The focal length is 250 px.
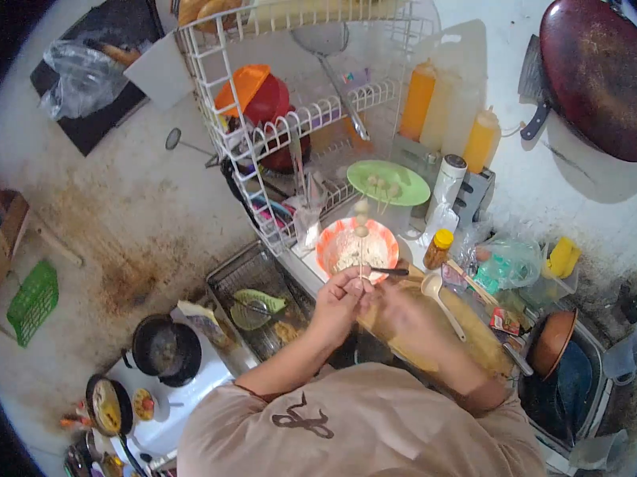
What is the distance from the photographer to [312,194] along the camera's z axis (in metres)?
0.62

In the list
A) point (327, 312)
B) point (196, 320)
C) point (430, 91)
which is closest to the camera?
point (327, 312)

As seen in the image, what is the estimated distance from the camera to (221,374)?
1.920ft

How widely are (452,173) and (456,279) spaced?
261 mm

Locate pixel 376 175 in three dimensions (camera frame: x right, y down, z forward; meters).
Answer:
(0.138, -0.152, 0.562)

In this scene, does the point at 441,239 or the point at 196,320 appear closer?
the point at 441,239

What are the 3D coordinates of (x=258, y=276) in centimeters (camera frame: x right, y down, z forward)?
(-22.2, 13.8, 87.9)

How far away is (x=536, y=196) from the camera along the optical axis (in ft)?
1.42

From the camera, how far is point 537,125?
31.8cm

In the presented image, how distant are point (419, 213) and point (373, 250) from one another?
219mm

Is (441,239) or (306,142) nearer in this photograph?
(441,239)

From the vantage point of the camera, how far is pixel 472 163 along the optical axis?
514mm

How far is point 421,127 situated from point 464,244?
1.099ft

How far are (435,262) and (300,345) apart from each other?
39.2cm

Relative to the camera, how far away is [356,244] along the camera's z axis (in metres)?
0.62

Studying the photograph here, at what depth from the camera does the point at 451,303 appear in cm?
49.6

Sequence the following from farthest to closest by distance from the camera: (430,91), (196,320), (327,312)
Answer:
(196,320) > (430,91) > (327,312)

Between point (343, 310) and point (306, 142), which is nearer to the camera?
point (343, 310)

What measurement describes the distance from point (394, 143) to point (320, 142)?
0.24 meters

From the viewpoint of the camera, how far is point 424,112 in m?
0.53

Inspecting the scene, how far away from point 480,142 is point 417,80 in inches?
8.61

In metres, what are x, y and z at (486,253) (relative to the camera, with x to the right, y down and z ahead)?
(0.434, 0.037, 0.525)

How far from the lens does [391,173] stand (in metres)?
0.58
